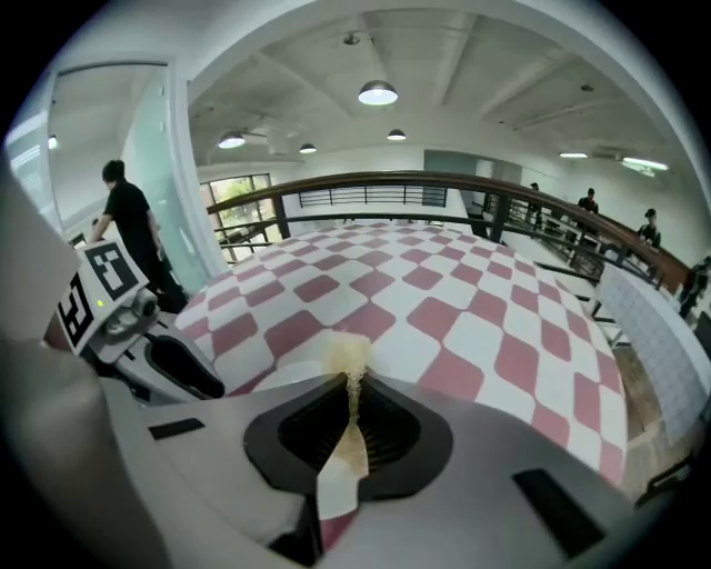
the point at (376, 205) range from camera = 539 centimetres
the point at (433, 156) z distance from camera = 410 centimetres
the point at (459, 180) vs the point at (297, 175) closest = the point at (459, 180)
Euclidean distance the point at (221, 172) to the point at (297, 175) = 262 centimetres
